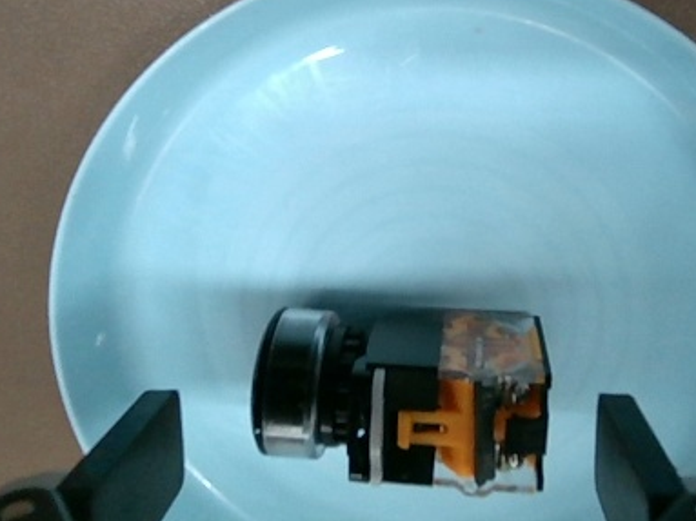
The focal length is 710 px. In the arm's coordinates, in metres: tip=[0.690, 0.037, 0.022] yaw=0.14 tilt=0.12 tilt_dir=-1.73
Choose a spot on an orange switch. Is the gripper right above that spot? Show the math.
Orange switch: pixel (422, 400)
Where the gripper would land: (388, 431)
Gap right in the picture ≈ 0.008 m
Gap up in the picture ≈ 0.014 m
Picture right, in the arm's axes = (cos(yaw), sin(yaw)) = (cos(0.14), sin(0.14)) = (0.990, 0.140)
Picture up, in the arm's axes = (-sin(yaw), cos(yaw)) = (-0.140, 0.990)
Move = gap right * picture right + gap up * picture up = 0.008 * (0.990, 0.140) + 0.014 * (-0.140, 0.990) = (0.006, 0.015) m
New position = tip + move = (0.690, 0.037) + (0.006, 0.015) = (0.696, 0.052) m
Length of the move = sqrt(0.006^2 + 0.015^2) = 0.016 m
Lined up (within 0.02 m)? 0.016 < 0.02, so yes
